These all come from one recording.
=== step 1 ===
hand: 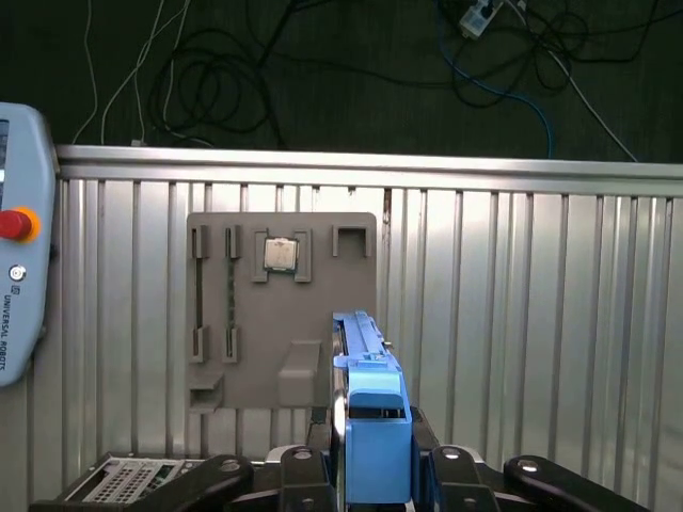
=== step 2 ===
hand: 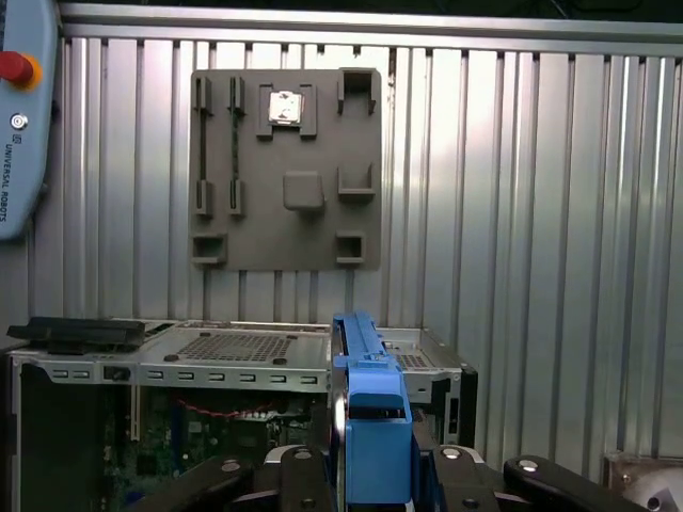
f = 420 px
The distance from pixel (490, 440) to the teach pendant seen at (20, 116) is 61.3 centimetres.
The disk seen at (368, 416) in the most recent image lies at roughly 13.4 centimetres from the camera.
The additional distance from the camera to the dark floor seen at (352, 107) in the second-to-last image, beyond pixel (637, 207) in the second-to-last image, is 81.6 centimetres.
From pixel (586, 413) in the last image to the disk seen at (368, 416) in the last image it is 45.9 centimetres.
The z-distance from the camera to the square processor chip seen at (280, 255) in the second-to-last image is 44.8 centimetres.
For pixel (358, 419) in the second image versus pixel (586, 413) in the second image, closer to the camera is pixel (358, 419) in the second image.
